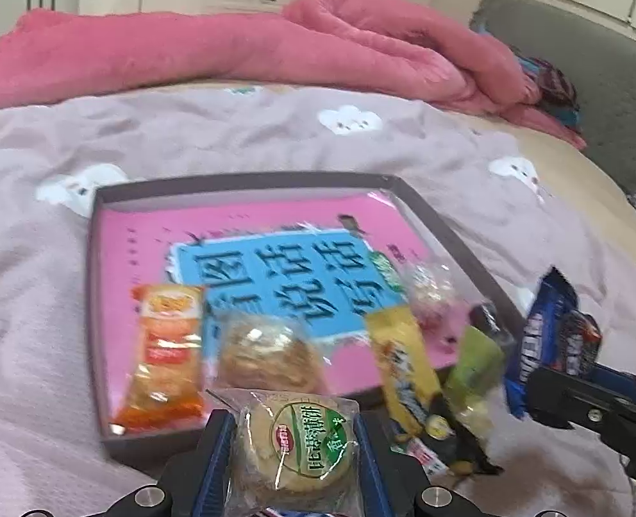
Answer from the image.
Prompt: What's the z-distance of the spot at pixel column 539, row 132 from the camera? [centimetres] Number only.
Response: 121.3

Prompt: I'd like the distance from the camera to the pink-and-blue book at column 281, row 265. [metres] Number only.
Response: 0.306

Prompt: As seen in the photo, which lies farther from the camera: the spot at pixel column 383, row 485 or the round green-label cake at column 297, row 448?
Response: round green-label cake at column 297, row 448

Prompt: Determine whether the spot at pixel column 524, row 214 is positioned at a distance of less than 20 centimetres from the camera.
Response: no

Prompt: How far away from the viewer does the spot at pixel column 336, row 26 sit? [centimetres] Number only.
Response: 90.7

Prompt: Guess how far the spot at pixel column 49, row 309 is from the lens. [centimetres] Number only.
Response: 21.8

